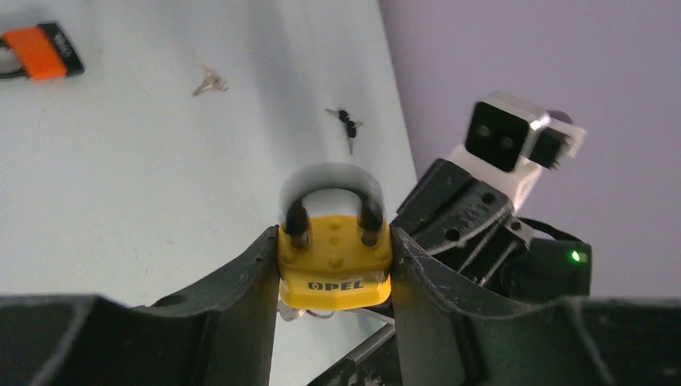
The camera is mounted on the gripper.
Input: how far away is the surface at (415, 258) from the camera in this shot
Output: 10.5 cm.
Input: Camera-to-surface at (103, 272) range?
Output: 33.0 cm.
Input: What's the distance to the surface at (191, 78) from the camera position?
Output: 42.5 cm.
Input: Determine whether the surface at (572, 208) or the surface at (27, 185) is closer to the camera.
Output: The surface at (27, 185).
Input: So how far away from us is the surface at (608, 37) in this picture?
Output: 57.6 cm.
